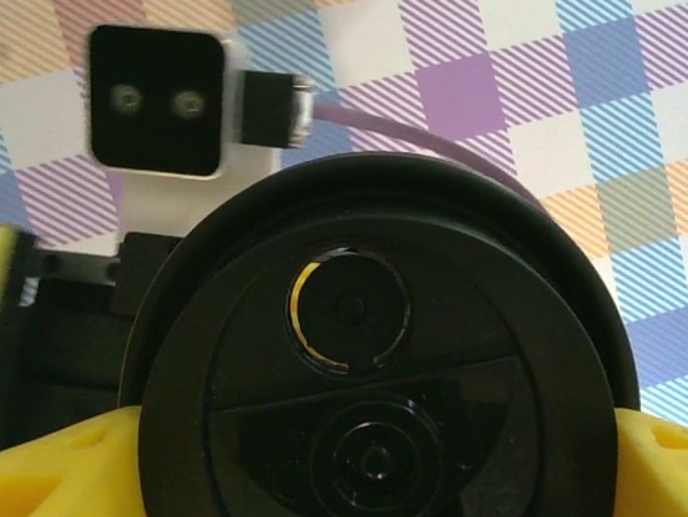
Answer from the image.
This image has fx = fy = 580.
Question: Looking at this photo, is pixel (434, 328) or pixel (33, 99) farther from where the picture was taken?
Answer: I think pixel (33, 99).

Question: camera to pixel (183, 139) distance pls
No need to be exact.
Answer: Close to 17 cm.

Question: Please report the distance between the lens and the takeout coffee located at (378, 356). No need to be exact.
Answer: Depth: 8 cm.

